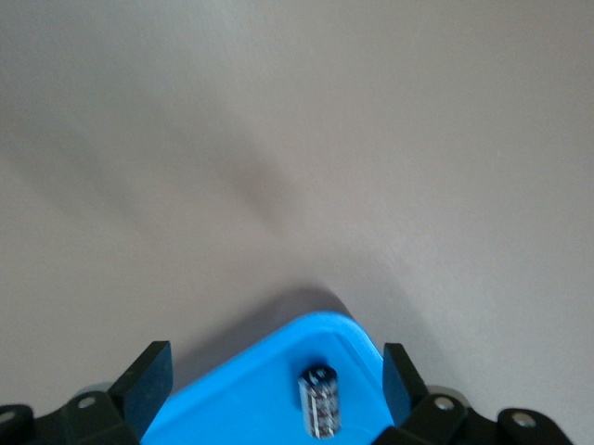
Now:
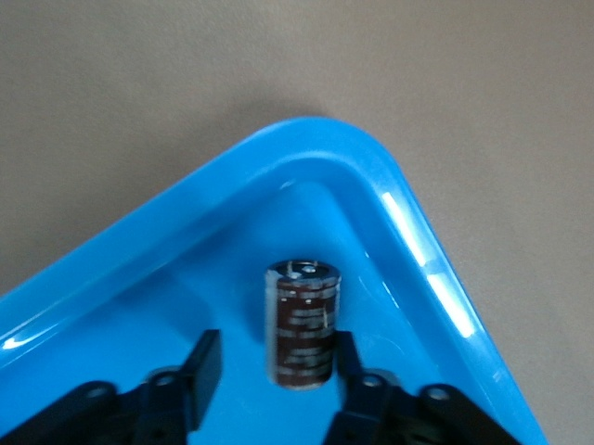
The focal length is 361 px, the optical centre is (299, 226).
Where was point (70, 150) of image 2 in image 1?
[193, 314]
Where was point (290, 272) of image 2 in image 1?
[312, 378]
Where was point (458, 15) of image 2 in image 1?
[396, 240]
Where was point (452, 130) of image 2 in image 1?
[396, 295]
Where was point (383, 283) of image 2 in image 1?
[362, 374]
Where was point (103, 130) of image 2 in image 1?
[211, 304]
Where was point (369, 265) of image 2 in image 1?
[354, 366]
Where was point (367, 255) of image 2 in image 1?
[352, 361]
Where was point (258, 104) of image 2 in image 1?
[292, 288]
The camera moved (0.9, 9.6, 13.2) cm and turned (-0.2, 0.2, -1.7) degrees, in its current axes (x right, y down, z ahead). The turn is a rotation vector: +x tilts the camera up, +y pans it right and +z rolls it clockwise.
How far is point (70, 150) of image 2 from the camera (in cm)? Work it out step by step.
Same point in image 1: (193, 314)
Lens distortion: small
Corrected for the turn = (193, 314) rotated by (0.2, -0.2, 1.7) degrees = (189, 310)
Parallax in y = 310 - 150 = 160 px
Pixels from centre = 310 - 226 = 84 px
Depth = (focal length * move down - pixels from centre * move ahead) / parallax = (361 * 9.6 - 84 * 13.2) / 160 = (3465.6 - 1108.8) / 160 = 2356.8 / 160 = 14.7 cm
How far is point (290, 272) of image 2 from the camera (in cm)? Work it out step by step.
Same point in image 1: (312, 378)
Lens distortion: small
Corrected for the turn = (312, 378) rotated by (0.2, -0.2, 1.7) degrees = (306, 377)
Parallax in y = 377 - 272 = 105 px
Pixels from centre = 377 - 226 = 151 px
Depth = (focal length * move down - pixels from centre * move ahead) / parallax = (361 * 9.6 - 151 * 13.2) / 105 = (3465.6 - 1993.2) / 105 = 1472.4 / 105 = 14.0 cm
